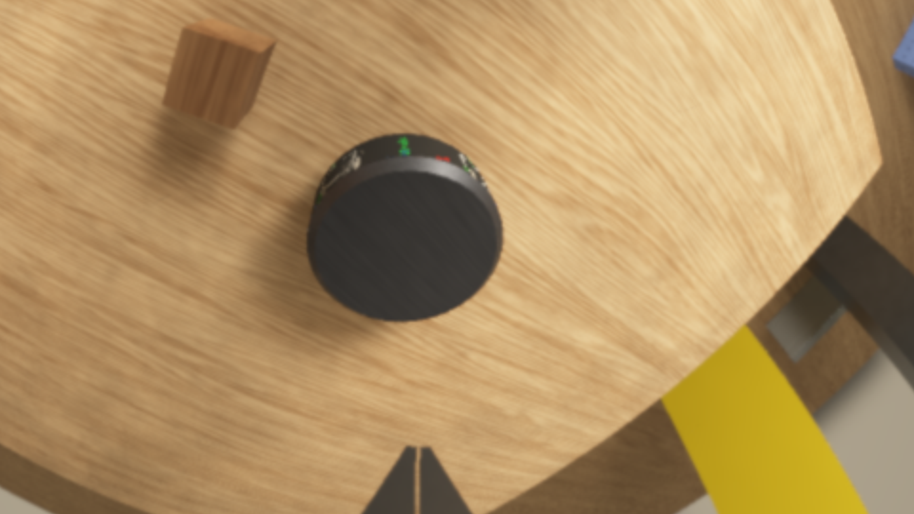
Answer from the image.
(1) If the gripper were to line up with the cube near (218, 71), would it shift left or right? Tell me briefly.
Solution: In this image, the cube near (218, 71) sits on the gripper's left.
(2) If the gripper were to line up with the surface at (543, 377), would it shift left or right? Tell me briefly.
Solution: In this image, the surface at (543, 377) sits on the gripper's right.
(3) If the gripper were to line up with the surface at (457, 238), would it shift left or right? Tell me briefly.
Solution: In this image, the surface at (457, 238) sits on the gripper's right.
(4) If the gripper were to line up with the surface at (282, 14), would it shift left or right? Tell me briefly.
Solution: In this image, the surface at (282, 14) sits on the gripper's left.
